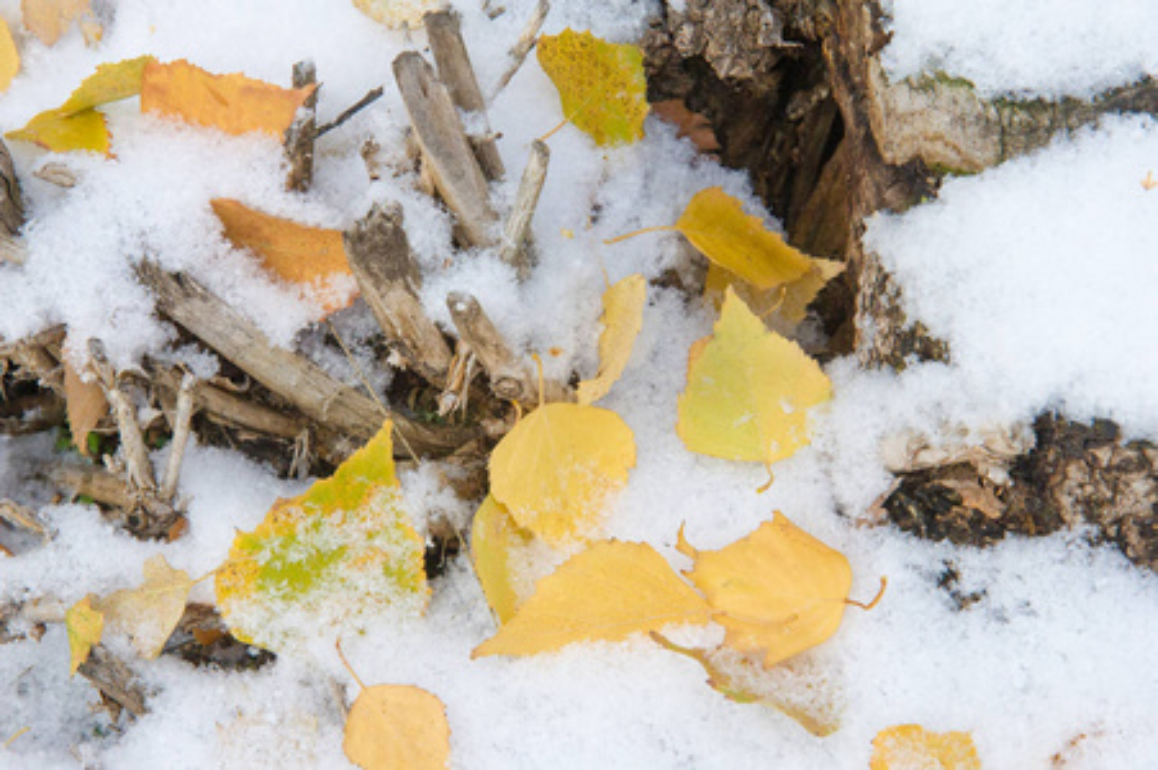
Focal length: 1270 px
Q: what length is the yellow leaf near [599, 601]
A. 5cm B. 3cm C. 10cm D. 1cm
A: A
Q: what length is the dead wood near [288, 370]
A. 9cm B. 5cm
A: A
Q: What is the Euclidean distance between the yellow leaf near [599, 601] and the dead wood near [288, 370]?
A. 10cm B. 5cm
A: A
